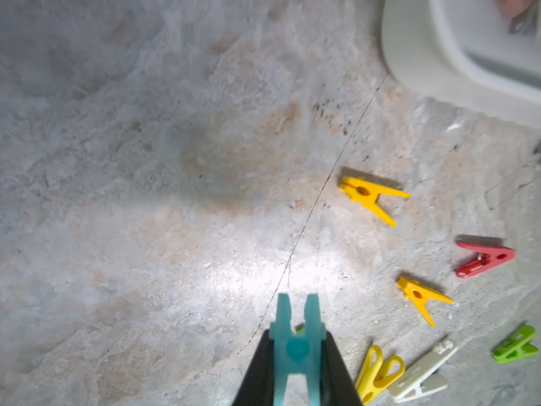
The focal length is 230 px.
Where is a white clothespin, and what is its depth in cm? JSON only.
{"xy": [419, 383], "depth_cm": 21.8}
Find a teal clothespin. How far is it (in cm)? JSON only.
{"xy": [296, 352], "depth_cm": 8.0}
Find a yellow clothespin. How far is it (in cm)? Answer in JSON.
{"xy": [362, 190], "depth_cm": 18.0}
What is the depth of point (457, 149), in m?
0.195
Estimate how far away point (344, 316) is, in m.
0.207
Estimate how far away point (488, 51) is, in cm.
18.2
